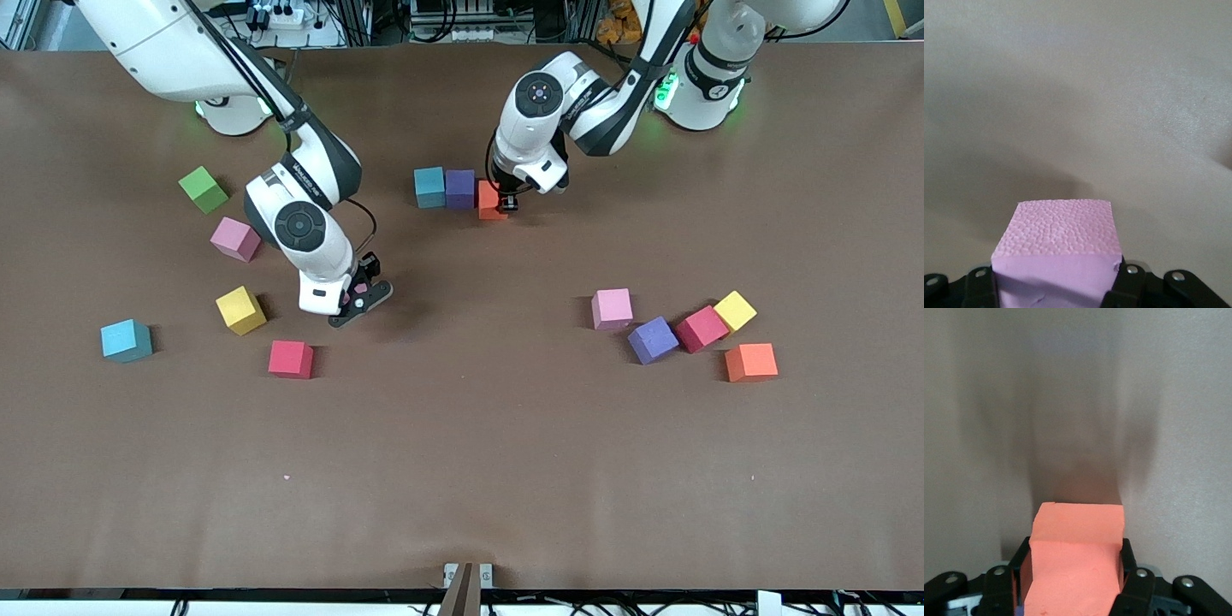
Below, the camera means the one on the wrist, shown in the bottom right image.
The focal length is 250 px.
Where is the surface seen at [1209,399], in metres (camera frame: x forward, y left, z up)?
(0.157, -0.085, 0.041)

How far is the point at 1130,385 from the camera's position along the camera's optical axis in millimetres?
165

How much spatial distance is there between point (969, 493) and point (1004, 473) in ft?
0.122

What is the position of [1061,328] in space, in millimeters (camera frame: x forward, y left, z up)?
(165, 11, 88)

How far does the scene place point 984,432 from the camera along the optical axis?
0.635 feet

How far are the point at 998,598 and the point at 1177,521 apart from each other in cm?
13.7

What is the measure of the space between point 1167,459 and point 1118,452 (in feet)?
0.114

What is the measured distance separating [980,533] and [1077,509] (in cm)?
9.7

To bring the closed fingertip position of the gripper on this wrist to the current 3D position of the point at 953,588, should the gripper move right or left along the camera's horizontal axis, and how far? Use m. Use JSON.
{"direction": "left", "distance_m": 0.050}

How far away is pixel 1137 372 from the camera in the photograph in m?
0.162

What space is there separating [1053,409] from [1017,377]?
0.034 metres

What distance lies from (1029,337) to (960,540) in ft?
0.581

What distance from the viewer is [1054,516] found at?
0.555 ft

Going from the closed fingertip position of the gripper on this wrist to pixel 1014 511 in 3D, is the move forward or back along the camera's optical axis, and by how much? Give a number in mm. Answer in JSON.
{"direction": "forward", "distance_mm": 41}

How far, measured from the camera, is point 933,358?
0.187 m

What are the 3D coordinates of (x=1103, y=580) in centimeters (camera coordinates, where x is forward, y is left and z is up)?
(14.3, -1.5, -6.9)

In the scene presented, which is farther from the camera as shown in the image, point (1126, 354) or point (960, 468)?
point (960, 468)

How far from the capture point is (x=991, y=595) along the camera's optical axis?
0.302 ft

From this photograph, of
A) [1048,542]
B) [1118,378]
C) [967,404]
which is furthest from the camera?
[967,404]

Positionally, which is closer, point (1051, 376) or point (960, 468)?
point (1051, 376)

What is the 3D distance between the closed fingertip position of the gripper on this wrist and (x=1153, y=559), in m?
0.067

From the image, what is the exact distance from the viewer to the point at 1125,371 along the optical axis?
0.163 metres

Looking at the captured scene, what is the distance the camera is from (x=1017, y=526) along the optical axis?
208mm

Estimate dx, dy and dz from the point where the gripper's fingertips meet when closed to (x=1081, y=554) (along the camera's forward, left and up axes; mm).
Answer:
(-22, -2, 11)

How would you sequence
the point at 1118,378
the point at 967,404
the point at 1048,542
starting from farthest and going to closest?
the point at 967,404, the point at 1118,378, the point at 1048,542

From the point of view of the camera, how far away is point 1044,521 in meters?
0.162
